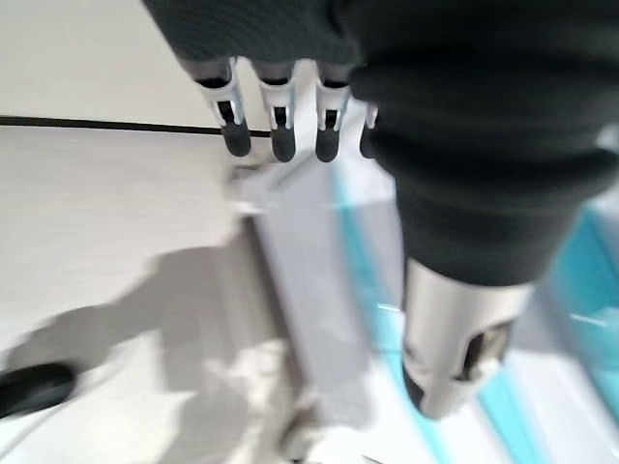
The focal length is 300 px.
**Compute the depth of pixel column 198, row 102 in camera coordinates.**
24.9 inches

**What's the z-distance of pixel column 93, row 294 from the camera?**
20.7 inches

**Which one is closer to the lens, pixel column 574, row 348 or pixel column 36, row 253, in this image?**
pixel column 574, row 348

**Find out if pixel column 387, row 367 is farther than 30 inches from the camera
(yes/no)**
no

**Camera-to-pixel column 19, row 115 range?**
21.5 inches

